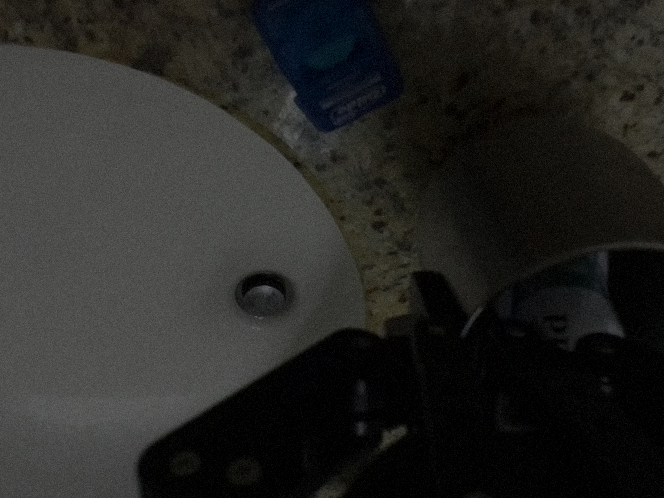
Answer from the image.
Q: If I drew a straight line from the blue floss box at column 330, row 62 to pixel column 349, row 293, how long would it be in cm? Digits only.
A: 13.0
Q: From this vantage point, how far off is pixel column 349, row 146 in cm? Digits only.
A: 23.8
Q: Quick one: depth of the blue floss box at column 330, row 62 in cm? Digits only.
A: 20.0
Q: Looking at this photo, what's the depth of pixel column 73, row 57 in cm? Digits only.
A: 21.0
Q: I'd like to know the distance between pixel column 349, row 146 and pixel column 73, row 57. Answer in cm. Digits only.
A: 11.5
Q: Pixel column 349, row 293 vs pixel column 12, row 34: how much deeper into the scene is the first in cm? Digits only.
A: 8.6
